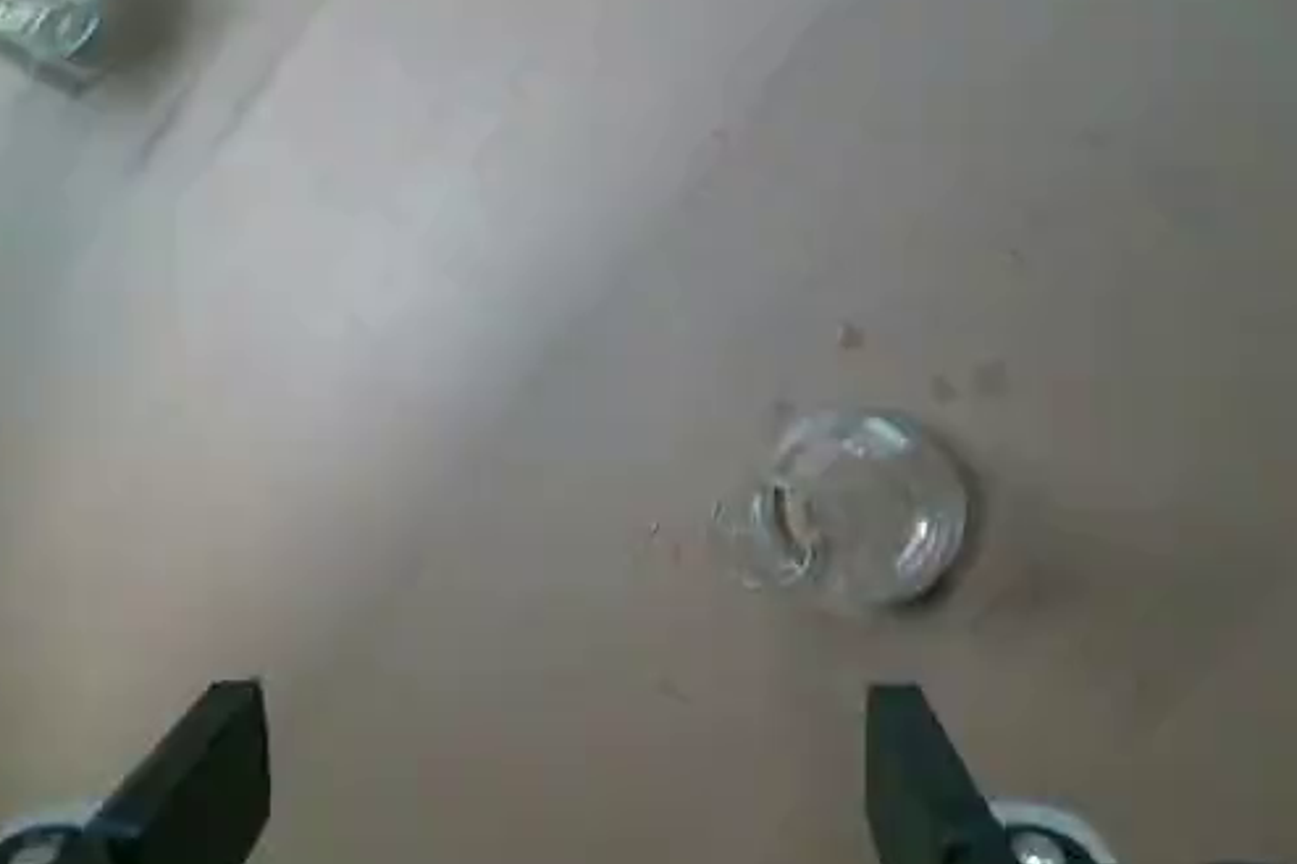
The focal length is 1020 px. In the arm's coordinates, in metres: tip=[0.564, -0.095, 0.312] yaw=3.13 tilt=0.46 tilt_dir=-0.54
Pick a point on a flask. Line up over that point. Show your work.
Flask: at (851, 505)
Where the gripper would land: (895, 532)
Offset right in the picture ≈ -0.019 m
Offset up in the picture ≈ 0.012 m
Picture right, in the arm's axes = (cos(yaw), sin(yaw)) = (cos(3.13), sin(3.13)) = (-1.000, 0.012)
Picture up, in the arm's axes = (-sin(yaw), cos(yaw)) = (-0.012, -1.000)
Move = offset right · picture right + offset up · picture up = -0.019 · (-1.000, 0.012) + 0.012 · (-0.012, -1.000) = (0.019, -0.012) m
New position = tip + move = (0.564, -0.095) + (0.019, -0.012) = (0.583, -0.107) m
Length of the move = √(0.019² + (-0.012)²) = 0.022 m
Lined up already (within 0.02 m)? 0.022 ≥ 0.02, so no
